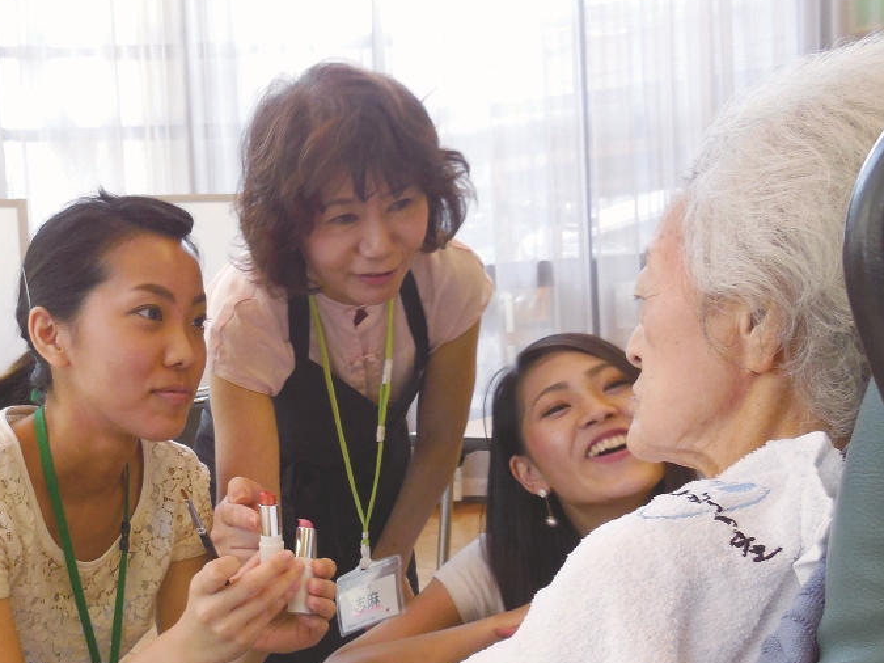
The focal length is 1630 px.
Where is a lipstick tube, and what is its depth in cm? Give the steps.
Location: (307, 554)
Endpoints: (299, 612), (307, 519)
Size in pixels = sqrt((307 - 299)^2 + (612 - 519)^2) = 93 px
True size ≈ 8.1 cm
Distance from the camera = focal length * true size / size in pixels = 1630 * 8.1 / 93 = 142.0 cm
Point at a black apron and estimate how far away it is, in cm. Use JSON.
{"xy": [325, 495], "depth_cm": 210.3}
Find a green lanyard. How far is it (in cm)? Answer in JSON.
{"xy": [71, 549], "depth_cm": 158.7}
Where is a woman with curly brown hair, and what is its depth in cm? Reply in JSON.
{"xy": [343, 337], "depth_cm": 196.6}
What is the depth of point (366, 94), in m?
1.761
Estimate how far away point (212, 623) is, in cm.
137.4
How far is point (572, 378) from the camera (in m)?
1.785
